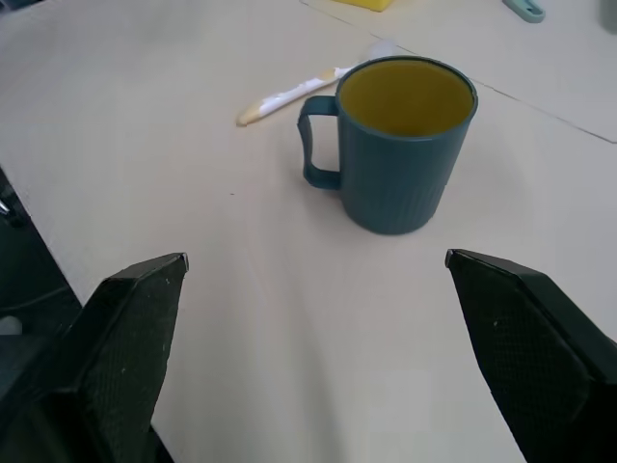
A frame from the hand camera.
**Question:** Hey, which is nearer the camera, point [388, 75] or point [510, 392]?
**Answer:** point [510, 392]

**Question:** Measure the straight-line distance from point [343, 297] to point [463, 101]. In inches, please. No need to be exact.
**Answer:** 6

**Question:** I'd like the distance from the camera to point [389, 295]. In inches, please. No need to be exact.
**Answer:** 10

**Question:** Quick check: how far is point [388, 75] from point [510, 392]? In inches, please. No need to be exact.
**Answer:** 9

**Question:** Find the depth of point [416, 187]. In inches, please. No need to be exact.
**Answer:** 9

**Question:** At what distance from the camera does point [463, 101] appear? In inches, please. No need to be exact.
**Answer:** 9

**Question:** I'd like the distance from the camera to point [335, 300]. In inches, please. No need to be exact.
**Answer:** 10

